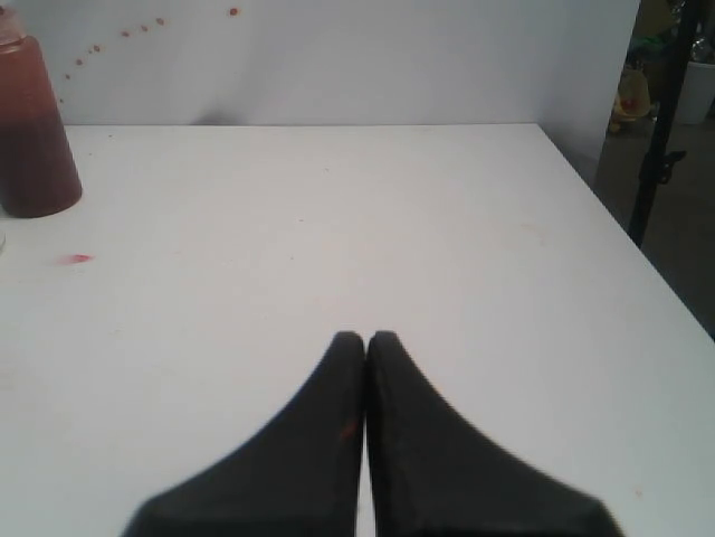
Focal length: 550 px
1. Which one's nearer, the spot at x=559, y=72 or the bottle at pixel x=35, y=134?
The bottle at pixel x=35, y=134
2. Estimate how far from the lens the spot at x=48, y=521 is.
26.8 cm
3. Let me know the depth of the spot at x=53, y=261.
45.0 cm
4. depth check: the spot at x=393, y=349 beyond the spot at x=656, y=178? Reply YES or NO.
NO
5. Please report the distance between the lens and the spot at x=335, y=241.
48.0 cm
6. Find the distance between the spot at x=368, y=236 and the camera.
48.8 cm
